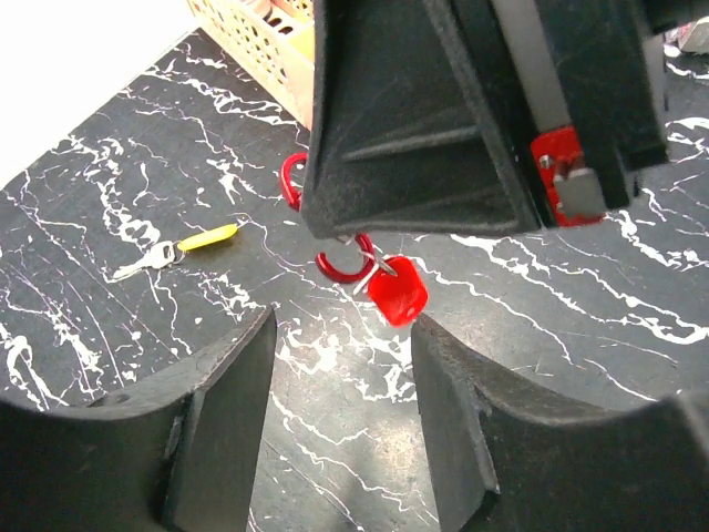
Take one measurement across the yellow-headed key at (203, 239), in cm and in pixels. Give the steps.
Physical size ≈ 5.1 cm
Edges: (177, 247), (239, 228)
Size in the image = √((239 − 177)² + (247 − 228)²) = 65 px
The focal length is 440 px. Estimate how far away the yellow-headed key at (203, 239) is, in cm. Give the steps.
Distance = focal length × physical size / size in the image = 440 × 5.1 / 65 = 34.5 cm
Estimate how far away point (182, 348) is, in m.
0.31
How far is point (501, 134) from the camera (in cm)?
7.5
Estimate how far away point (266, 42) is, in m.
0.36
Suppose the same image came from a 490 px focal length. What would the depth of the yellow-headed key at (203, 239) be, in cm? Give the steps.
Distance = focal length × physical size / size in the image = 490 × 5.1 / 65 = 38.4 cm
